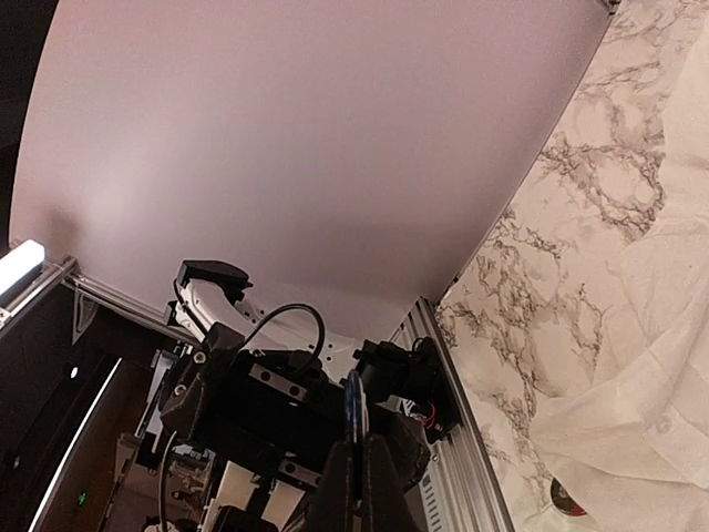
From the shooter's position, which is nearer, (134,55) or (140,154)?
(134,55)

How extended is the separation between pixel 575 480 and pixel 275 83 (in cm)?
64.0

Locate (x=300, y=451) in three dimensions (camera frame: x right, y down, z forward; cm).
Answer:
(-2.7, 11.2, 20.8)

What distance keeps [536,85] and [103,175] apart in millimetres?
824

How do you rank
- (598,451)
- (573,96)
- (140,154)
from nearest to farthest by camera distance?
(598,451)
(573,96)
(140,154)

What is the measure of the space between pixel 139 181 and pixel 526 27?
76.1 centimetres

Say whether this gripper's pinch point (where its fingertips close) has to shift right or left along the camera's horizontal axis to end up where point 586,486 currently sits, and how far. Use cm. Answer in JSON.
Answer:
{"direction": "right", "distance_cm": 16.2}

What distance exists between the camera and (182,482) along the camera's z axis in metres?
2.612

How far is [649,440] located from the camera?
176 millimetres

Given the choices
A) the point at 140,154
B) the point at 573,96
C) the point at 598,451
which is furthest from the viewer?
the point at 140,154

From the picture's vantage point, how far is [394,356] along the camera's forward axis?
0.532 meters

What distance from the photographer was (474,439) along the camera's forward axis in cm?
44.2

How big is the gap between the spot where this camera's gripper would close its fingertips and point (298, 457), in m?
0.133

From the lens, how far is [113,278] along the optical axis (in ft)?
2.351

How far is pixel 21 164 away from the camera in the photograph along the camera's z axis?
0.591m

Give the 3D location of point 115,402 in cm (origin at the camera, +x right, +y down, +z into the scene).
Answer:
(-273.5, 165.8, 377.6)

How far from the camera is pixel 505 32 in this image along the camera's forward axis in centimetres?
54.2

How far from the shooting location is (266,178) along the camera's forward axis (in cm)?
64.3

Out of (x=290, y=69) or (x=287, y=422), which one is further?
(x=290, y=69)

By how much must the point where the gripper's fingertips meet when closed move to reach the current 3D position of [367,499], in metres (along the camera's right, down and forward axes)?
(0.003, -0.006, -0.028)

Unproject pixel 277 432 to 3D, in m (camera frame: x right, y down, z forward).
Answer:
(-0.041, 0.101, 0.211)

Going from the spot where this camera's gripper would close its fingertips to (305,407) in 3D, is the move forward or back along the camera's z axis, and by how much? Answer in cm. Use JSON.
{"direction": "forward", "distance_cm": 12.4}

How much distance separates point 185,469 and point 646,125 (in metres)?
3.406

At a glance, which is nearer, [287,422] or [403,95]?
[287,422]

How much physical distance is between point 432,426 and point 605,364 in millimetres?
283

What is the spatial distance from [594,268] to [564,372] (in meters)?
0.125

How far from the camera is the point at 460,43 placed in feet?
1.810
